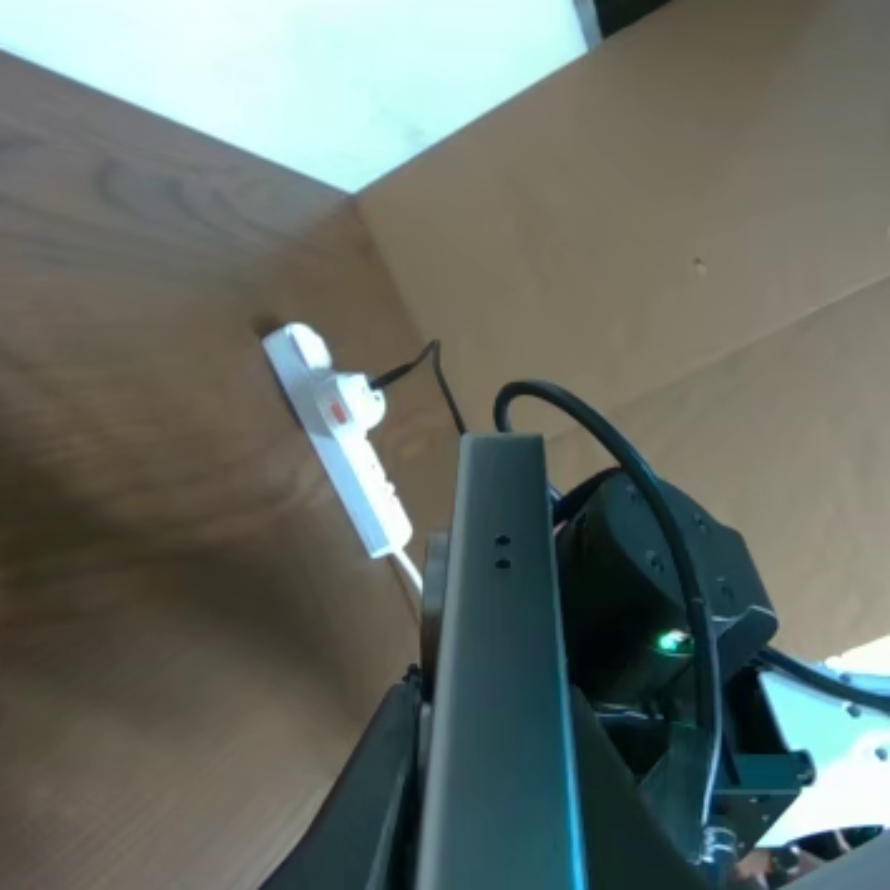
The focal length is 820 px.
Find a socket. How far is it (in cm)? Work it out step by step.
Pixel: (340, 438)
Opposite edges: (296, 322), (409, 538)
Apparent span = sqrt((409 - 296)^2 + (538 - 322)^2) = 244 px
Actual span ≈ 21.2 cm
Distance from the camera = focal length * actual span / apparent span = 820 * 21.2 / 244 = 71.2 cm
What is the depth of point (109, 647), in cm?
39.7
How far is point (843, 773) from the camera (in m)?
0.311
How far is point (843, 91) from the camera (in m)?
0.930
